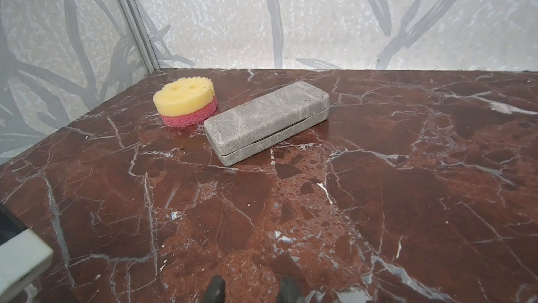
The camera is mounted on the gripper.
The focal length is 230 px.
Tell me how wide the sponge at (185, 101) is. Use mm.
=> ~92 mm.
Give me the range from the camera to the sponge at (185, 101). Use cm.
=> ~36 cm.
